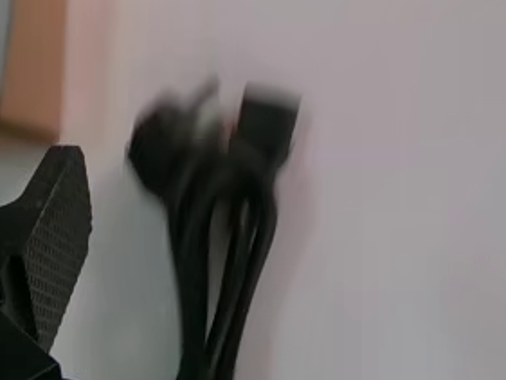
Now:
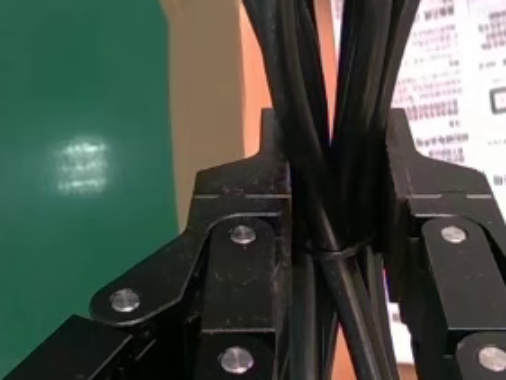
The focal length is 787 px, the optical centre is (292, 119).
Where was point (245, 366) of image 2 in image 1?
on the gripper
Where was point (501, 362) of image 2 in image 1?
on the gripper
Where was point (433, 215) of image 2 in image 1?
on the gripper
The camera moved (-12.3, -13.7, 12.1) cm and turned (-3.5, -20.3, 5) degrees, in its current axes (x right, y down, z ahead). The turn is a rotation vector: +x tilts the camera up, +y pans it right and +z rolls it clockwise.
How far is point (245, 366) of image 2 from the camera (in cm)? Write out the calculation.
In image 1: it moves with the camera, so can't triangulate
Depth ≈ 9.3 cm
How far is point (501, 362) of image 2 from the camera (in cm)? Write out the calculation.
In image 1: it moves with the camera, so can't triangulate
Depth ≈ 9.2 cm
